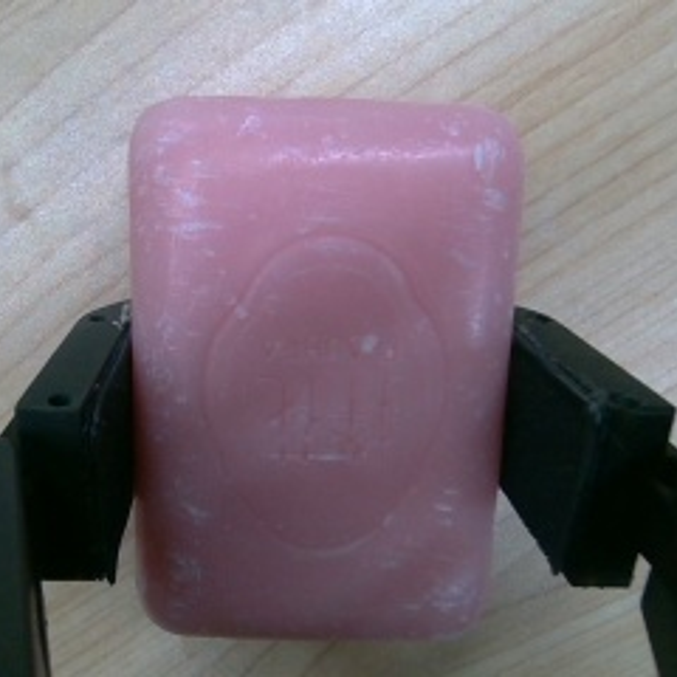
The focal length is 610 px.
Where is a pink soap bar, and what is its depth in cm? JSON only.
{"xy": [325, 210], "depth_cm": 7.2}
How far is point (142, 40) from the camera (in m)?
0.101
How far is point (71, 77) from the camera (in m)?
0.102
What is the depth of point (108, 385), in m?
0.075
